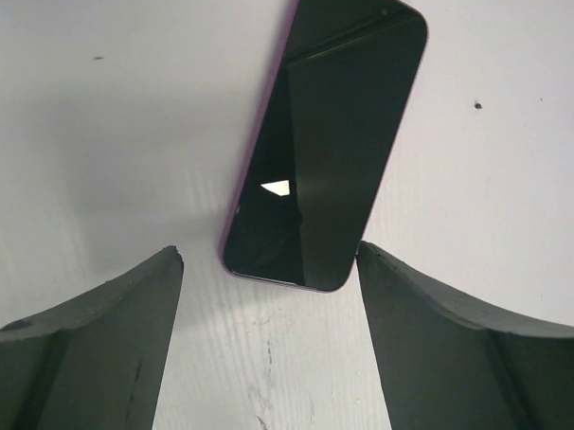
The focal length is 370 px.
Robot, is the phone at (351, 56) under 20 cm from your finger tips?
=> yes
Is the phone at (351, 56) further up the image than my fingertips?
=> yes
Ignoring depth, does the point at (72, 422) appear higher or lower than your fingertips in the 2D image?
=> lower
